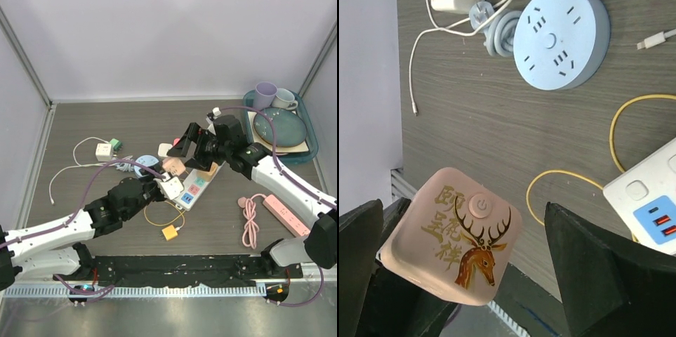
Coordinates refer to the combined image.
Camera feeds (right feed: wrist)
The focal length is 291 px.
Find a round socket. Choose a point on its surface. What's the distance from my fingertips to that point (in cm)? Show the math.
Where the fingertips would meet: at (461, 206), depth ≈ 14.9 cm
Round socket: at (562, 40), depth ≈ 29.0 cm
Ahead = object depth - fingertip depth = 29.0 - 14.9 = 14.1 cm
Right of the fingertips ≈ 9.9 cm
Down from the fingertips ≈ -15.0 cm
Distance = √(ahead² + right² + down²) = √(14.1² + 9.9² + (-15.0)²) = 22.8 cm
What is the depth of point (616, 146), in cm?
29.7
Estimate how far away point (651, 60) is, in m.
0.256
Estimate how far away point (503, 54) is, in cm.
35.4
